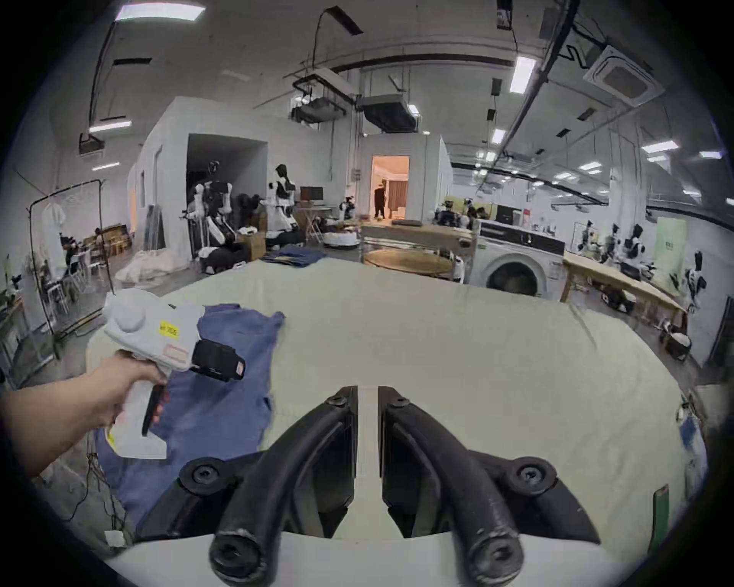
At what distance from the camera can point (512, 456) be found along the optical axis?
20.9cm

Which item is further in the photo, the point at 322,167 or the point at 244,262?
the point at 322,167

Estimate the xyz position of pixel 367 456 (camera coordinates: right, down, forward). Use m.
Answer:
(0.001, 0.211, 0.233)

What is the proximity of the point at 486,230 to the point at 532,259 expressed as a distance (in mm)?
333

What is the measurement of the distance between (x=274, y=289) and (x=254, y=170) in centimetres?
490.3

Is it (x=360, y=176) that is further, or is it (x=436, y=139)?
(x=360, y=176)

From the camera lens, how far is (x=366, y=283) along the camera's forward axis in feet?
2.683

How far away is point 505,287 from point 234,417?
1428mm

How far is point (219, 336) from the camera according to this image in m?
0.419

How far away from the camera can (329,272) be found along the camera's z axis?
89.8 centimetres

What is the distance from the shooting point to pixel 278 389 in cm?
32.0

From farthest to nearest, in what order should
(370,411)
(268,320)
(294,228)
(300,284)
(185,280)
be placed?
1. (294,228)
2. (185,280)
3. (300,284)
4. (268,320)
5. (370,411)

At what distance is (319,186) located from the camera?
5.432 meters

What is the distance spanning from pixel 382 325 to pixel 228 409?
1.276ft

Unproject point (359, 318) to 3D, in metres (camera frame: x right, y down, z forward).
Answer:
(-0.020, 0.065, 0.561)

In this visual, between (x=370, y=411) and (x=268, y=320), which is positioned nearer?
(x=370, y=411)

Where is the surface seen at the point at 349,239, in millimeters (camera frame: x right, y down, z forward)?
(-300, -966, 3749)

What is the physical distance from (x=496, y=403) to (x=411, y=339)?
0.782 feet

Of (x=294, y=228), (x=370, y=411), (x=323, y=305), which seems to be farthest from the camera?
(x=294, y=228)

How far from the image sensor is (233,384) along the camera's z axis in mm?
311

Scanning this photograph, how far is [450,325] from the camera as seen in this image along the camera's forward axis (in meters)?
0.558

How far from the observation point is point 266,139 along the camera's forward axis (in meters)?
3.612

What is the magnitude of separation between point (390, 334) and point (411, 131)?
6.553 meters
